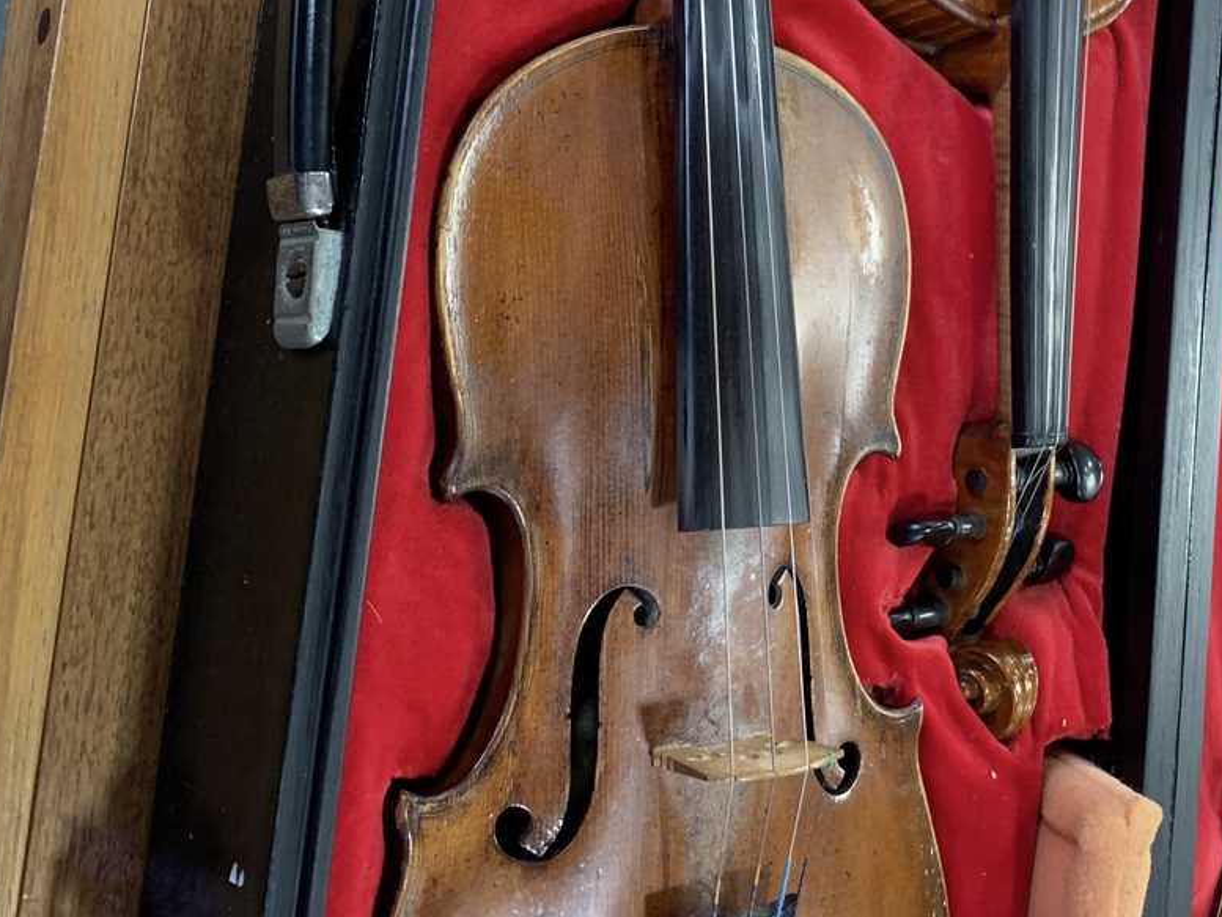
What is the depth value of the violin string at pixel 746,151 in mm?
725 mm

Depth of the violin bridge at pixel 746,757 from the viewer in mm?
705 mm

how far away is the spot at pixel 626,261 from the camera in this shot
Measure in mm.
716 mm

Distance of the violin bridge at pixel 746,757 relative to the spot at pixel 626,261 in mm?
133 mm

